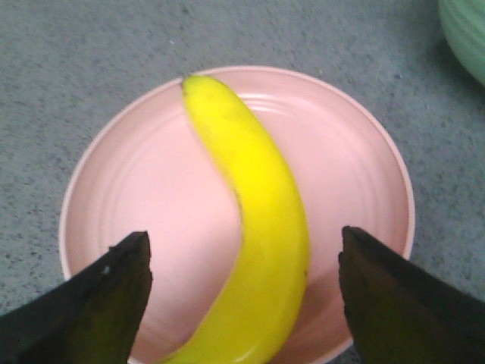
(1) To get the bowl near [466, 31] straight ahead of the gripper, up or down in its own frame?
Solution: up
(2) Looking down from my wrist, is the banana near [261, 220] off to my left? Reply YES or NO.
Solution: NO
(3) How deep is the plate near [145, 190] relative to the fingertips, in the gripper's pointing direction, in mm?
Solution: 129 millimeters
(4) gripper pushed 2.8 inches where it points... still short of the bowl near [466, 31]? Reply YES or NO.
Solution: YES
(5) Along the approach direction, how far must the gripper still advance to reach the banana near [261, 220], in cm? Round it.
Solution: 6 centimeters
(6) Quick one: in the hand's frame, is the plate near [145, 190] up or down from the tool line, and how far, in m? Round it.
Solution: down 0.03 meters
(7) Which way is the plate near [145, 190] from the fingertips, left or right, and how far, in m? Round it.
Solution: left 0.06 meters
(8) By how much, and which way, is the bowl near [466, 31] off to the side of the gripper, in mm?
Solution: right 135 millimeters
